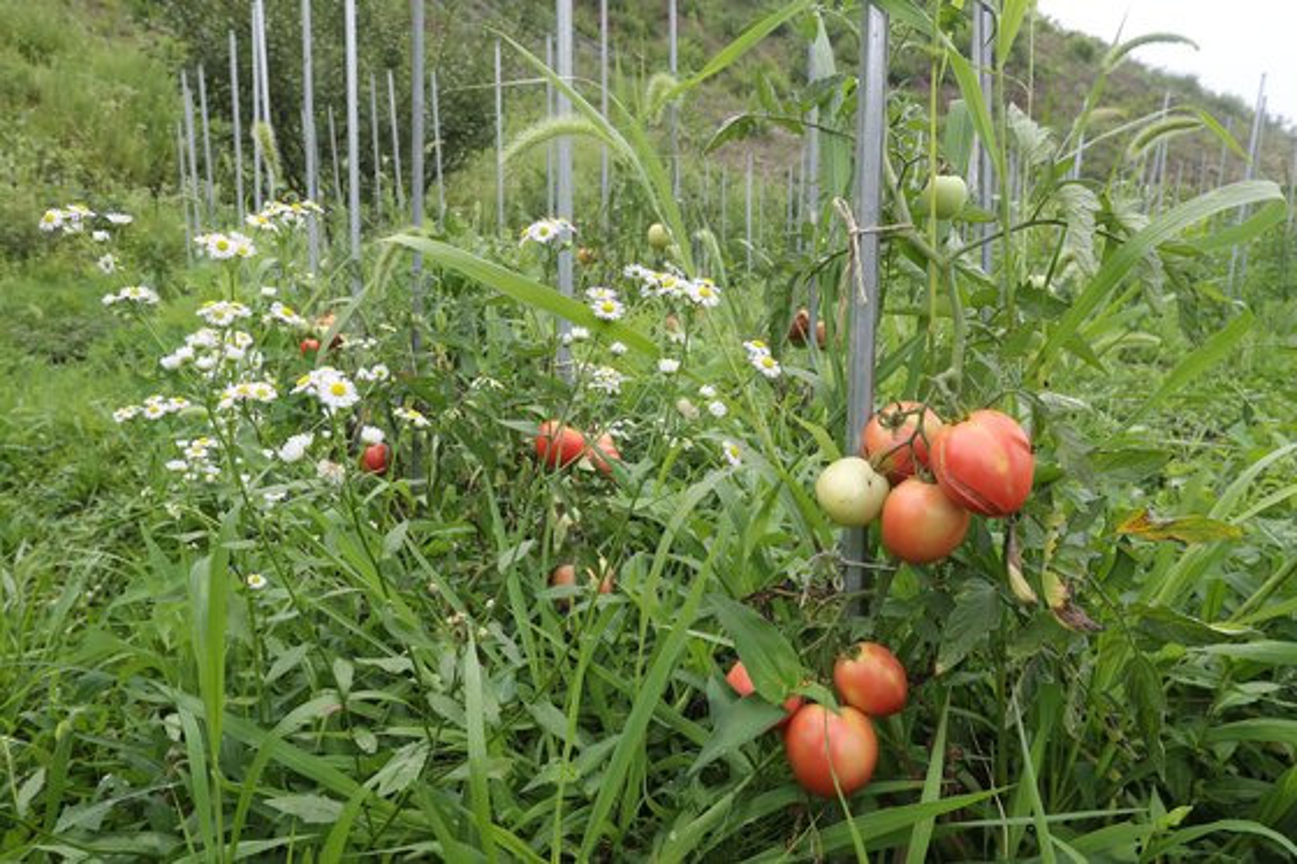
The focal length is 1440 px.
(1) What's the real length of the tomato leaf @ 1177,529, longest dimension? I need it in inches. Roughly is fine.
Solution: Around 4 inches.
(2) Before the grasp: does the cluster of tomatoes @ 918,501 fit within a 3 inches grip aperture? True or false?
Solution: False.
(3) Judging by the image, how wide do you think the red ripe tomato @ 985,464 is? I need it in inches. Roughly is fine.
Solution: Around 3 inches.
